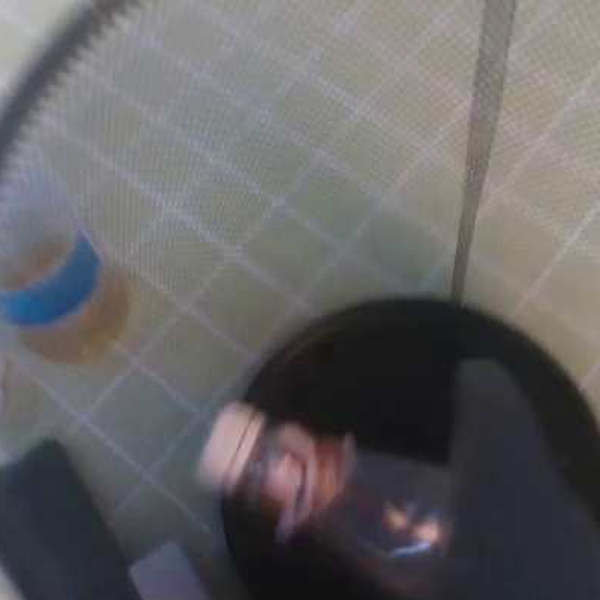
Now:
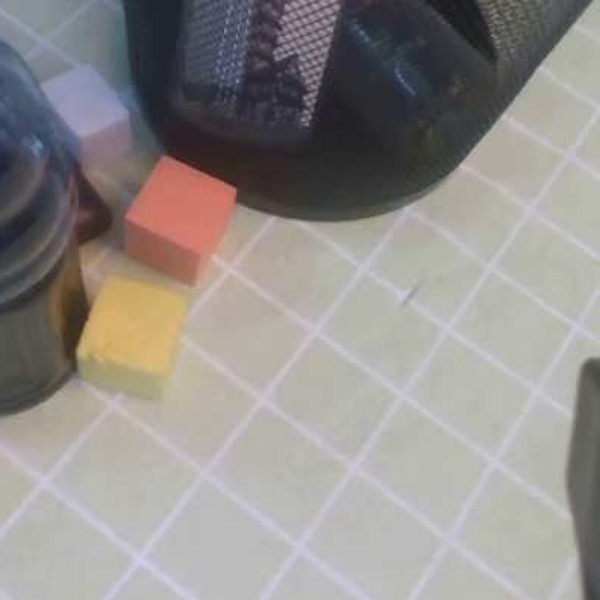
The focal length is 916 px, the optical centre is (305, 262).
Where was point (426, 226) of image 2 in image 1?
out of view
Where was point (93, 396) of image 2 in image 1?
out of view
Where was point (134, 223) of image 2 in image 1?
out of view
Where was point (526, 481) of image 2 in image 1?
out of view
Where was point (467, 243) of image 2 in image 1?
out of view
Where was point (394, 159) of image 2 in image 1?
out of view
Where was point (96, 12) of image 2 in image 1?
[198, 436]
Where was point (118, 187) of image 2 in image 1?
out of view
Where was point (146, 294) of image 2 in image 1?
out of view
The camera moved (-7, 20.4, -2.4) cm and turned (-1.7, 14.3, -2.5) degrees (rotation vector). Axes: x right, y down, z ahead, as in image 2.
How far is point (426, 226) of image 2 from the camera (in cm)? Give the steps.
In image 1: out of view, so can't triangulate
Depth by eye ~ 45.6 cm
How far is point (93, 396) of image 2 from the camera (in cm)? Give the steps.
In image 1: out of view, so can't triangulate
Depth by eye ~ 39.3 cm
